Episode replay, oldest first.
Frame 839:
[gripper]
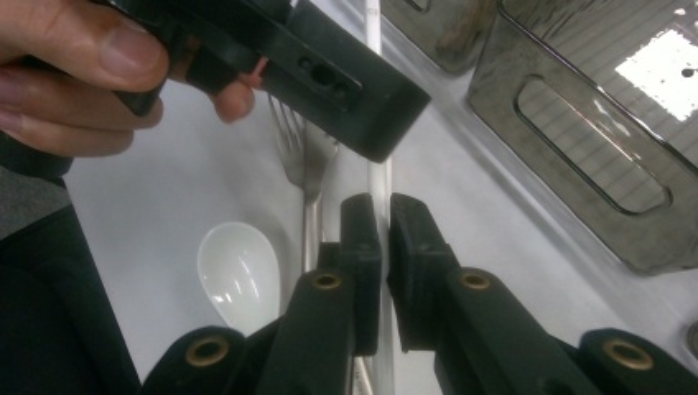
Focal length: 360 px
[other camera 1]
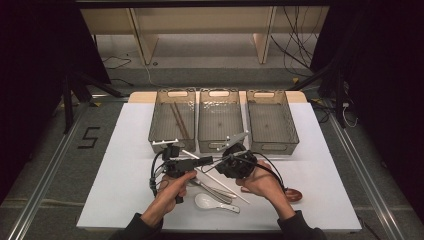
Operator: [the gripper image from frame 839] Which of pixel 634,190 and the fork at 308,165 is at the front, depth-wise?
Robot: pixel 634,190
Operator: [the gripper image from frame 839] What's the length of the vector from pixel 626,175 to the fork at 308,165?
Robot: 6.3 inches
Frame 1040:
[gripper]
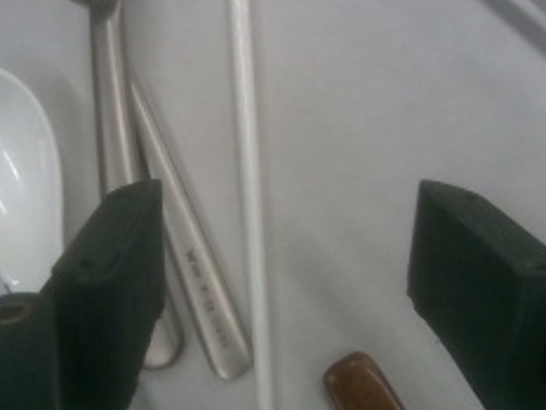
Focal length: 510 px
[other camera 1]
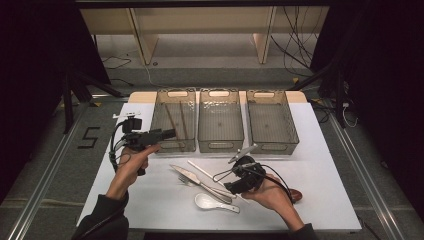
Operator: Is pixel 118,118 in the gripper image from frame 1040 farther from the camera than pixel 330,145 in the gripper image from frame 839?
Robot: no
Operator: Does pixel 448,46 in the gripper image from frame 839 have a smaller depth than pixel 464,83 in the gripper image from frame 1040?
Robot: no
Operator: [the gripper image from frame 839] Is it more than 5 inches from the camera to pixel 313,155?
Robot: yes
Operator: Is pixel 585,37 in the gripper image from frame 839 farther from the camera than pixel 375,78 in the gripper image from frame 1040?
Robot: yes
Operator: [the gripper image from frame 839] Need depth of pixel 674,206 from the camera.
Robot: 5.9 inches
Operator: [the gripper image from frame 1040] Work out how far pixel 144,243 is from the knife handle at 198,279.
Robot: 2.8 inches
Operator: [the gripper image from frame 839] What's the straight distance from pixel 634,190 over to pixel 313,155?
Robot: 6.4 inches
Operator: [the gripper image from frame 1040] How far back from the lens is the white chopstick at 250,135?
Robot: 6.4 inches
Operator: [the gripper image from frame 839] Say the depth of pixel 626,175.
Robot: 6.4 inches
